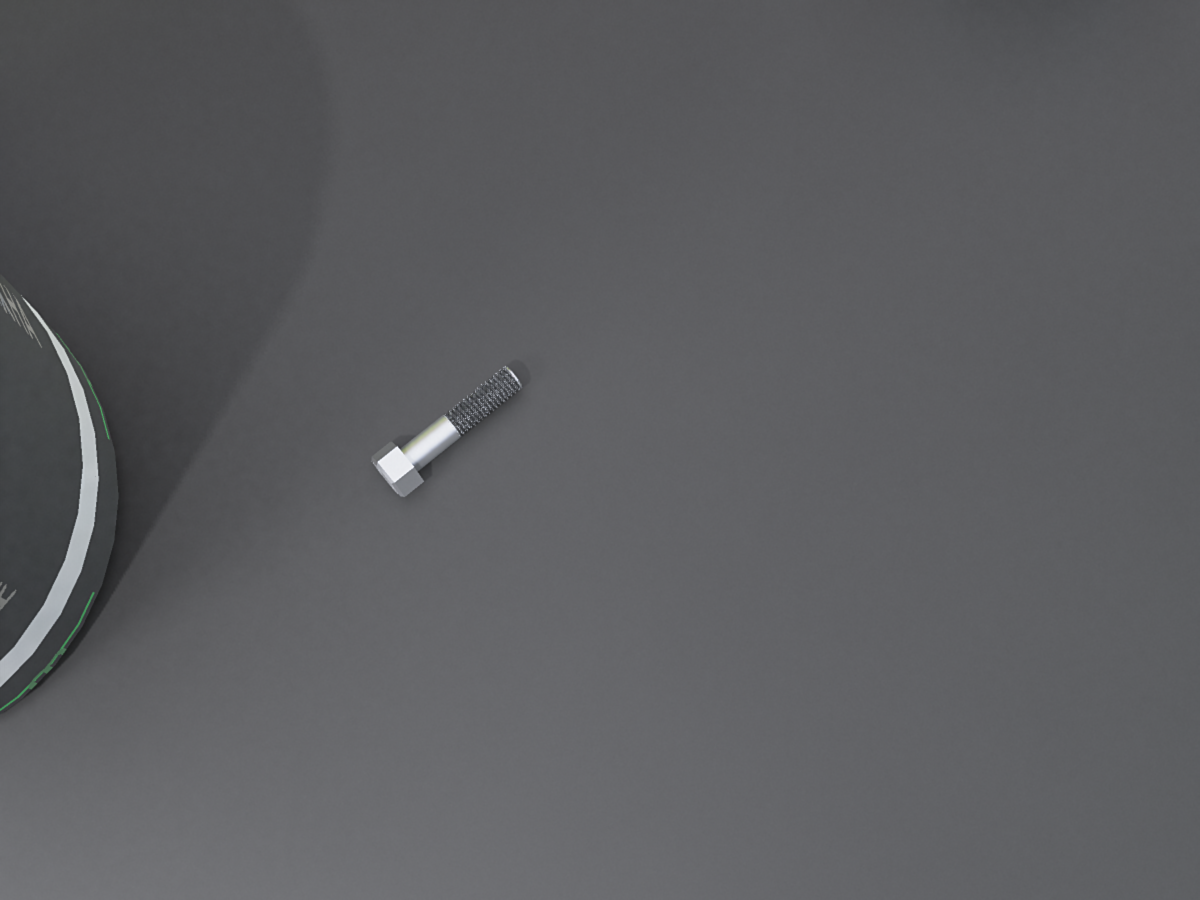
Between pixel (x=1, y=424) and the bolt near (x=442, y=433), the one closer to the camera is pixel (x=1, y=424).
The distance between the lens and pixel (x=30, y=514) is 32.5cm.
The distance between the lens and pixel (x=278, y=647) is 37.8cm.
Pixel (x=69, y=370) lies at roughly 35.9cm from the camera.
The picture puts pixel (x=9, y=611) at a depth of 33.4cm.
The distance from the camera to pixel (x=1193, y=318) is 38.9cm.
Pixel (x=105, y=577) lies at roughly 38.0cm from the camera.
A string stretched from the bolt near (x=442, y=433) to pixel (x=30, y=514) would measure 7.9cm.
